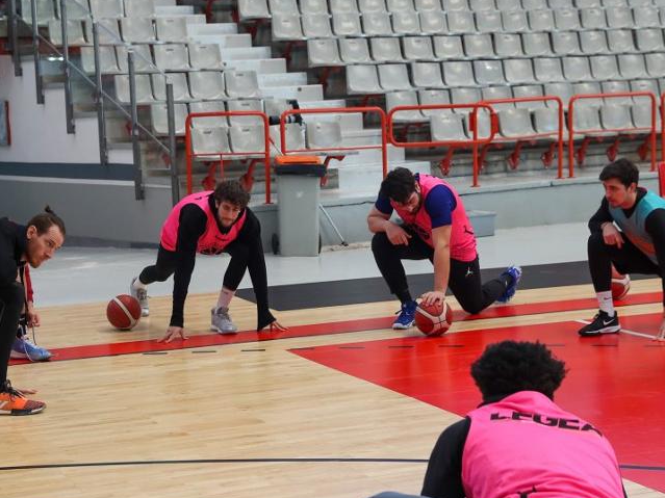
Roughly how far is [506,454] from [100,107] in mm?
10616

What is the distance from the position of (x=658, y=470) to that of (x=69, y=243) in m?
8.98

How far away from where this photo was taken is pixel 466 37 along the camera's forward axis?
52.4 ft

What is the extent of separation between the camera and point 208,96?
13858mm

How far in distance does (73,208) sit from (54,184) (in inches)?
21.2

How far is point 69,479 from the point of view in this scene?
540 cm

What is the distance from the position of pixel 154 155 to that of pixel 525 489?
34.2 feet

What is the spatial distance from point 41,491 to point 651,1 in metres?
14.5

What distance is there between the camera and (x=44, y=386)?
7160mm

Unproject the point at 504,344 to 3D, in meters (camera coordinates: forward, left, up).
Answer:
(3.22, -0.40, -0.22)

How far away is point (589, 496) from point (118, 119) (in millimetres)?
10746

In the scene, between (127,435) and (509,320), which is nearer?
(127,435)

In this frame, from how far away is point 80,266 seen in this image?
1174 cm

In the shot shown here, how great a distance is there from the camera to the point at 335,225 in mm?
12495

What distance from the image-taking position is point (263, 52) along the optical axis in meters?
15.6

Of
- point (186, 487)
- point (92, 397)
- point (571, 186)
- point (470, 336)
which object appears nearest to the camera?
point (186, 487)

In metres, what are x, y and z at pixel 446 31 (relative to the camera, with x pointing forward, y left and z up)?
(16.08, -1.31, 2.50)

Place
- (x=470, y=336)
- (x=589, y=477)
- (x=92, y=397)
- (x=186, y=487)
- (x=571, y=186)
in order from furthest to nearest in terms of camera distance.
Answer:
(x=571, y=186)
(x=470, y=336)
(x=92, y=397)
(x=186, y=487)
(x=589, y=477)

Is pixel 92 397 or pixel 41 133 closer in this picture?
pixel 92 397

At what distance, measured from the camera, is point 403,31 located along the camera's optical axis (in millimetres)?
15831

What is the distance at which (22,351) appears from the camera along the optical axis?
7944mm

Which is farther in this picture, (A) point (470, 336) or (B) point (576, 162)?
(B) point (576, 162)

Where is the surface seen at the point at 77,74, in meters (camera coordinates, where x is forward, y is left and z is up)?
(13.45, 2.48, 1.70)
